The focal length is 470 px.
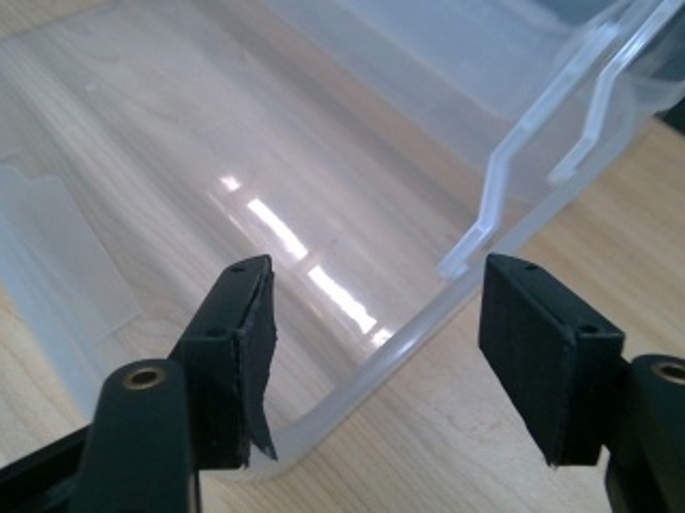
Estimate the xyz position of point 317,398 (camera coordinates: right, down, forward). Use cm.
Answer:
(-1.0, 6.0, 19.5)

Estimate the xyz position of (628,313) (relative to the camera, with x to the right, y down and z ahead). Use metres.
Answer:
(0.142, 0.028, 0.231)

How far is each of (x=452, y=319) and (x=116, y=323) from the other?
15.2cm

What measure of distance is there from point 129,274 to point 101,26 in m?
0.186

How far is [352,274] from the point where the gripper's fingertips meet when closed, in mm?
114

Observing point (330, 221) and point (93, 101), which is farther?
point (93, 101)

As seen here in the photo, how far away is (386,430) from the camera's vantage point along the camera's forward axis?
0.629ft

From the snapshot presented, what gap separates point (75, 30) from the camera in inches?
11.52

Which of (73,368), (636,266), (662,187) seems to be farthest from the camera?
(662,187)

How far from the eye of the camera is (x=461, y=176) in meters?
0.263

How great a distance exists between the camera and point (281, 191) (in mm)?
246

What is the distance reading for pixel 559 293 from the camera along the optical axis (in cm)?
8.1

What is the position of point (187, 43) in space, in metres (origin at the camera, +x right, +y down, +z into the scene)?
(-0.100, -0.137, 0.297)

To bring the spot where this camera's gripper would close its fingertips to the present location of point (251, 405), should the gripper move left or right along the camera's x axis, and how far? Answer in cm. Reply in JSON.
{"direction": "left", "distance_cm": 2.3}

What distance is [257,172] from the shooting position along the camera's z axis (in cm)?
25.1

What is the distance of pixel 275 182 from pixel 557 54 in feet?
0.732

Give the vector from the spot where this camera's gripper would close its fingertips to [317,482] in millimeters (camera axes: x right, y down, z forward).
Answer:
(-18, 81, 67)

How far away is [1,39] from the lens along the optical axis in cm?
28.2

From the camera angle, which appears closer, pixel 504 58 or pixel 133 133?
pixel 133 133

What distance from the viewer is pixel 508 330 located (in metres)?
0.088

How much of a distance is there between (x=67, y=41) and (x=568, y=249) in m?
0.322

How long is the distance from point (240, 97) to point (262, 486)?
0.211 meters

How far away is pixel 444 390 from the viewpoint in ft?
0.664

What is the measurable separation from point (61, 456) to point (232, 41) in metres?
0.294

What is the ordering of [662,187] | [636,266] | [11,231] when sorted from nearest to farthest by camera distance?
[11,231] < [636,266] < [662,187]

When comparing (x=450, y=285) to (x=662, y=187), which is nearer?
(x=450, y=285)

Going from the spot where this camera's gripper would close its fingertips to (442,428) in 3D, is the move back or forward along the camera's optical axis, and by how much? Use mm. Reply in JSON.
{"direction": "forward", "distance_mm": 82}
